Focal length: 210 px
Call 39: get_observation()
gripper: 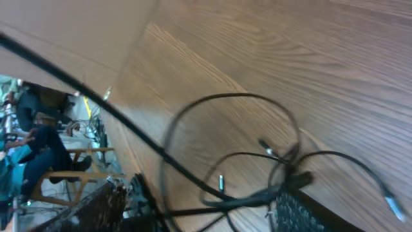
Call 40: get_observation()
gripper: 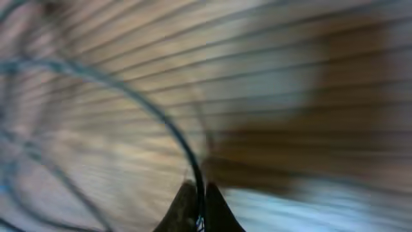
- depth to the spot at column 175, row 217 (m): 0.063
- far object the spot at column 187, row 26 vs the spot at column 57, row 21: spot at column 57, row 21
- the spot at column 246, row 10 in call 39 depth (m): 0.490
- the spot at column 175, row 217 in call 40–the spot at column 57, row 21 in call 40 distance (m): 0.141
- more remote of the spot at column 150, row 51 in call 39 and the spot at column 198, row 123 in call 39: spot at column 150, row 51 in call 39
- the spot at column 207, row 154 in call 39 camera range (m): 0.470
